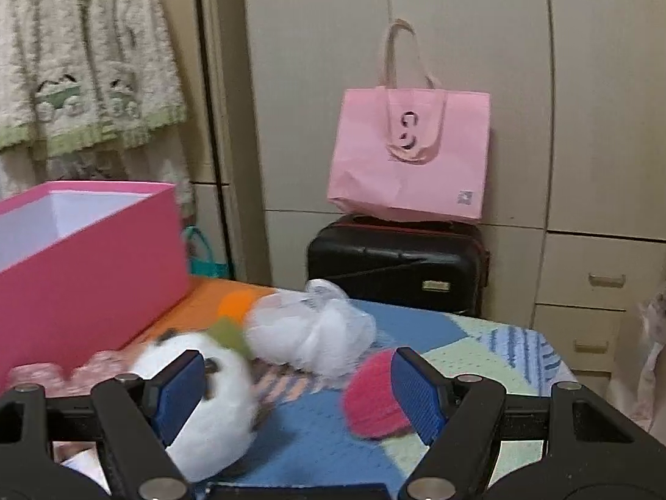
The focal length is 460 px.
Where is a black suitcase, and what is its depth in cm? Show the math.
Pixel: (398, 265)
Edges: (307, 247), (488, 272)
Span in pixels = √((488 − 307)² + (272 − 247)²) = 183 px
Real span ≈ 36.8 cm
Depth = focal length × real span / span in pixels = 460 × 36.8 / 183 = 92.5 cm
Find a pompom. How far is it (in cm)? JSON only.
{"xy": [374, 401], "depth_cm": 24.5}
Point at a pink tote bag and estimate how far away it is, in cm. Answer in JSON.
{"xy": [410, 155], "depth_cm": 85.7}
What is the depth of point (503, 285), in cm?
100.4
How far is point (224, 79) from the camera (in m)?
1.226
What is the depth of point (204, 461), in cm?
20.6
